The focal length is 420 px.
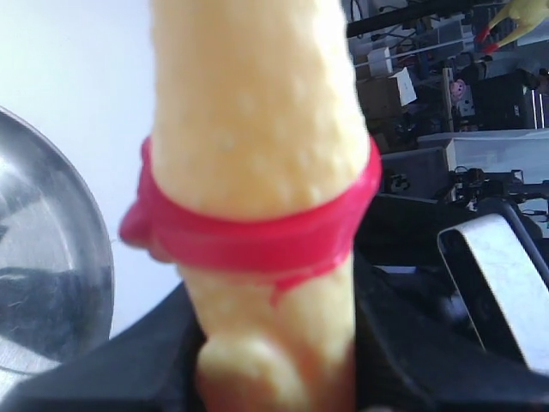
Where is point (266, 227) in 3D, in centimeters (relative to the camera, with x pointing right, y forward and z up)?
(-0.1, 7.1, -0.7)

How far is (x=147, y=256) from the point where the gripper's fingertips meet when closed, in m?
0.293

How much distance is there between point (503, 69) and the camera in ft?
11.784

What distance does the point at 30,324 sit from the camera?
28.9 cm

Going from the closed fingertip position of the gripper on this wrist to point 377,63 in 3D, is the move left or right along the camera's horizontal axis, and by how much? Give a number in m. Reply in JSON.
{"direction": "right", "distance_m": 0.881}

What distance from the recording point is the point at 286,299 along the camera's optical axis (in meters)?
0.074

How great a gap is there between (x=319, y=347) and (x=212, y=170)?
0.034 meters

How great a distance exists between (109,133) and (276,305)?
12.81 inches

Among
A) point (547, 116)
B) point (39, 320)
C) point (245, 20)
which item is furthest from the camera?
point (547, 116)

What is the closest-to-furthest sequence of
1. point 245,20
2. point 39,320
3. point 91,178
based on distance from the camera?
point 245,20
point 39,320
point 91,178

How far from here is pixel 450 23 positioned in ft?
12.178

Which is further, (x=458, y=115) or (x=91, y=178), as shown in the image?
(x=458, y=115)

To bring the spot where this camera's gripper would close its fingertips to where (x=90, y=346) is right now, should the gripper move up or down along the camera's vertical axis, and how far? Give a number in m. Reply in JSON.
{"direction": "down", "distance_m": 0.089}

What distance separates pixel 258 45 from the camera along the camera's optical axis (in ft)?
0.211

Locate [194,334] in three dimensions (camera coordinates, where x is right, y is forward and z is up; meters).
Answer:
(-0.014, 0.077, -0.027)

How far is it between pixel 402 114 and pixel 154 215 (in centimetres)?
365.0

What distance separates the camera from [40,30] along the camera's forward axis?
314 millimetres

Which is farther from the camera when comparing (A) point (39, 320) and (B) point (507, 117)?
(B) point (507, 117)

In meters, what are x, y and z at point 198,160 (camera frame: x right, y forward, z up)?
(-0.012, 0.069, 0.004)

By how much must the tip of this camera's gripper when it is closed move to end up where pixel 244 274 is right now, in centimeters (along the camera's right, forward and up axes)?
(-0.7, -4.6, 1.7)

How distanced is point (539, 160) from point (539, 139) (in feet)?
0.537

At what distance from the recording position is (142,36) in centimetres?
40.6

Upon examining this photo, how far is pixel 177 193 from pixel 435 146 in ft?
12.386

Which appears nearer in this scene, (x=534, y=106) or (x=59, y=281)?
(x=59, y=281)

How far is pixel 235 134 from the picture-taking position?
67 mm

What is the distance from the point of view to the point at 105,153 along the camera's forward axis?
1.167 ft

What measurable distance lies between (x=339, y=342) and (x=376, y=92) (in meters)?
3.587
